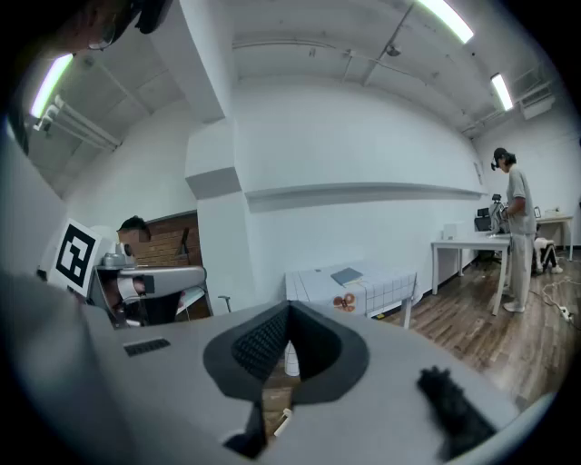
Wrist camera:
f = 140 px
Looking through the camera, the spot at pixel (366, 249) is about 126 cm away.
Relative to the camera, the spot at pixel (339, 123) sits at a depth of 113 cm.
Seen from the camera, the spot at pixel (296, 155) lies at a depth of 107 cm.
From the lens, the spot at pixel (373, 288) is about 63 cm away.
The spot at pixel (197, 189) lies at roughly 92 cm from the camera.
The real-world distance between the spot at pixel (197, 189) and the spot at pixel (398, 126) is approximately 232 cm.
